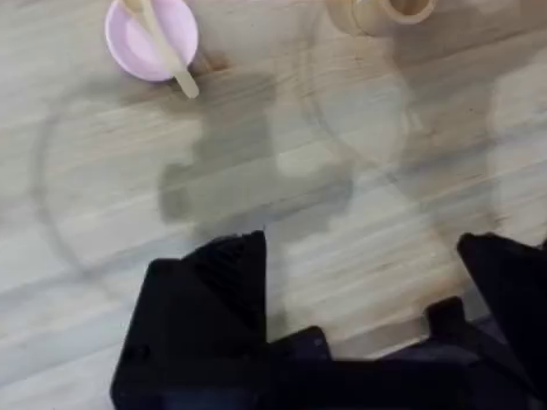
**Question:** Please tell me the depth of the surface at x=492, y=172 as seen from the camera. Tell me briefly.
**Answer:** Estimated at 49.4 cm.

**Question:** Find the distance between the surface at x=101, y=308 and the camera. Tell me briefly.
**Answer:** 41.7 cm from the camera.

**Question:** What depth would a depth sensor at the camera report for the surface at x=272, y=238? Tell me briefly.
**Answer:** About 44.6 cm from the camera.

